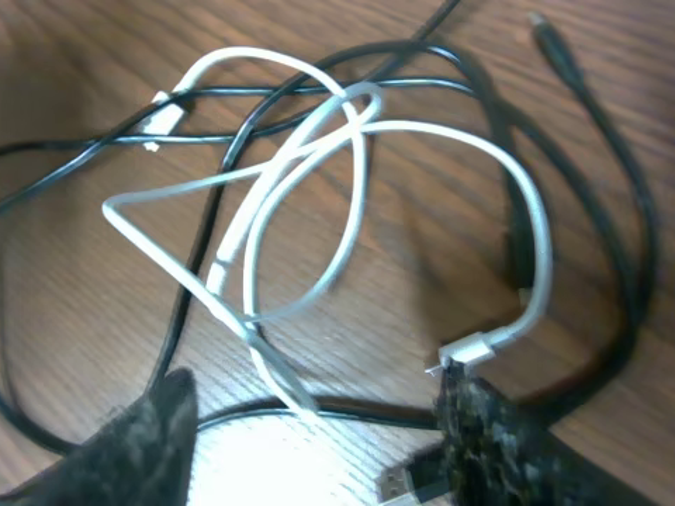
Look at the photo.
Which is the more faraway one, the surface at x=618, y=205 or the surface at x=394, y=131?
A. the surface at x=394, y=131
B. the surface at x=618, y=205
A
Which is the more faraway one, the surface at x=670, y=301 or the surface at x=127, y=342?
A. the surface at x=127, y=342
B. the surface at x=670, y=301
A
From this vantage point, how far off is the surface at x=573, y=69?
A. 18.0 cm
B. 38.3 cm
A
Length of the straight line joining the surface at x=394, y=131 and the surface at x=558, y=160?
A. 1.8 cm
B. 3.4 cm
C. 6.4 cm
D. 12.2 cm
C
How far back from the lens is the surface at x=558, y=160?
A. 175.0 cm
B. 37.8 cm
C. 17.6 cm
D. 81.3 cm
C
Given 30 cm, is the surface at x=214, y=423 nearer the camera than that?
A. No
B. Yes
B
What's the 3D distance the surface at x=573, y=69 to the surface at x=214, y=423?
A. 42.7 cm
B. 20.1 cm
B
